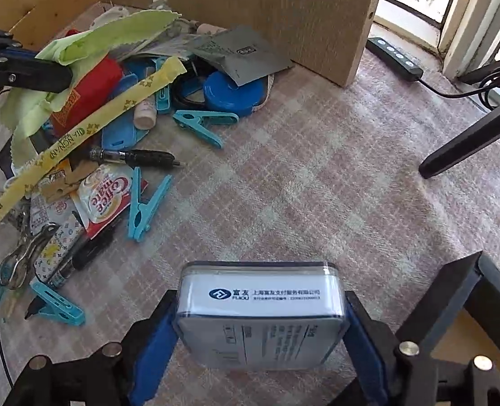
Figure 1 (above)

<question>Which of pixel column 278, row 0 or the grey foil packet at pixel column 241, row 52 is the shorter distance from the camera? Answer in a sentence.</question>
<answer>It looks like pixel column 278, row 0 is nearer.</answer>
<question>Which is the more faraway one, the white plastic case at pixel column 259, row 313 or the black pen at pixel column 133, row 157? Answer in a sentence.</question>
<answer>The black pen is farther.</answer>
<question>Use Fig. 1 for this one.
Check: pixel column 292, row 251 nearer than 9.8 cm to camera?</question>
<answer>No.</answer>
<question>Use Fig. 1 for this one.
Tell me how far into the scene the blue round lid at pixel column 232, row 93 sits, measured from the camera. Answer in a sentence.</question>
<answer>It's about 24 cm away.</answer>
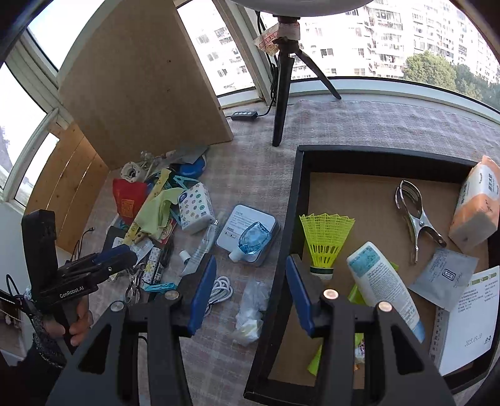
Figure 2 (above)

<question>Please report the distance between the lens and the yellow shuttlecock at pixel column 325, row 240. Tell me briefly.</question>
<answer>About 19 cm from the camera.</answer>
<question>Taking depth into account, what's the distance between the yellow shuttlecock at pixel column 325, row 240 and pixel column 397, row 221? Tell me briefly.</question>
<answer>Best guess: 11 cm.</answer>
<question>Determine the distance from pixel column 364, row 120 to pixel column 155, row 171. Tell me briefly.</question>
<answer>Roughly 46 cm in a straight line.</answer>
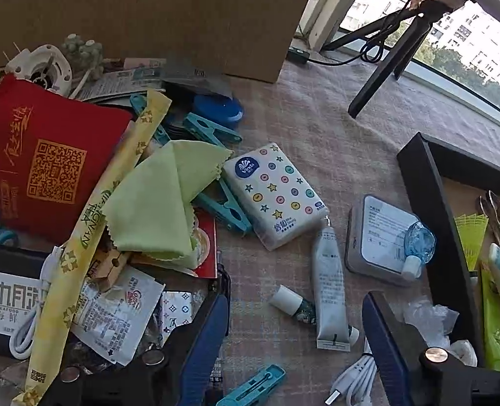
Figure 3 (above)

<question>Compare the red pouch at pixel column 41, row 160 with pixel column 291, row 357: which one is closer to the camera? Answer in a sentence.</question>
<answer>The red pouch at pixel column 41, row 160 is closer.</answer>
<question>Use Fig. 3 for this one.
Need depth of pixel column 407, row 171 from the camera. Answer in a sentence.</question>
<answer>It's roughly 31 cm from the lens.</answer>
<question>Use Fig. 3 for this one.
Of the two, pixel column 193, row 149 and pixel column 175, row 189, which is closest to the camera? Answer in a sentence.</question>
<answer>Pixel column 175, row 189 sits closer.</answer>
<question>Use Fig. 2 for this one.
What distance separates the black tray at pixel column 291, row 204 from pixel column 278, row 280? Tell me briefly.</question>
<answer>9 cm or so.</answer>
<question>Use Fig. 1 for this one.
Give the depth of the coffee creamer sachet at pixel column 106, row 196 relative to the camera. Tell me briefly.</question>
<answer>About 21 cm.</answer>
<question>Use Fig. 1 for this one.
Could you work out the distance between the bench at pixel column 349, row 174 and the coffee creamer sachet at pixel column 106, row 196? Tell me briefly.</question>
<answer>Just about 20 cm.</answer>
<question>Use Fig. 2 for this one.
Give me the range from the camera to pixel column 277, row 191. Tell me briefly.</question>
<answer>Roughly 29 cm.</answer>
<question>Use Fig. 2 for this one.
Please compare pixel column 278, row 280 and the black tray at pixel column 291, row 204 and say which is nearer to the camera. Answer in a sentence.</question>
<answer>The closer one is pixel column 278, row 280.</answer>
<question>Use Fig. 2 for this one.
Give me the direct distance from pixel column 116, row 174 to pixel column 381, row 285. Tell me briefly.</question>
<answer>Around 76 cm, point to point.</answer>
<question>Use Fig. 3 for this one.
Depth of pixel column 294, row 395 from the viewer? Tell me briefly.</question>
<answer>Depth: 18 cm.</answer>
